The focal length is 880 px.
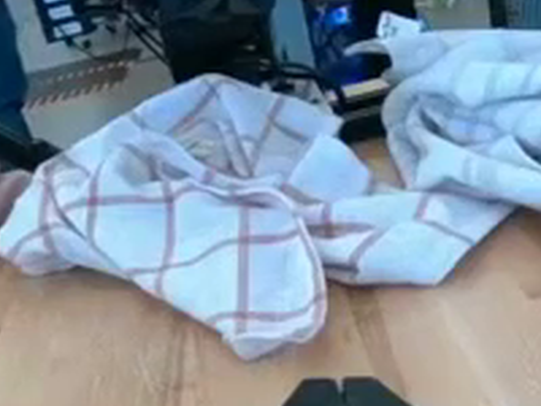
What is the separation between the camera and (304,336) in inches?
17.70

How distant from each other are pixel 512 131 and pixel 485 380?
0.224m

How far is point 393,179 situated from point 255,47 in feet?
0.532

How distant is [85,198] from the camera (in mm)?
570

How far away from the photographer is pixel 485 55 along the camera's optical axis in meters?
0.632

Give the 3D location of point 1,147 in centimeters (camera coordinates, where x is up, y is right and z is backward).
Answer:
(4.7, -23.1, -75.6)

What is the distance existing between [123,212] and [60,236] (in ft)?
0.143

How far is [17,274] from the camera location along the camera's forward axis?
0.629m

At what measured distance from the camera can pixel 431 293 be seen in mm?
471

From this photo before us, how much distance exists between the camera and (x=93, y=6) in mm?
588

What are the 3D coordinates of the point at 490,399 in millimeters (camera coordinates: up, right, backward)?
(-85, 96, -376)

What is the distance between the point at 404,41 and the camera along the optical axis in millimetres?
716

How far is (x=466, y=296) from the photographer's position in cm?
45.9

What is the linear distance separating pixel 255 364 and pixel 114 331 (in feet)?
0.352

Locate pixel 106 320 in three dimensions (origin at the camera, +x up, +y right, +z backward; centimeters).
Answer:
(-7.2, -10.0, -53.0)

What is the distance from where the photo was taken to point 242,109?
627 mm
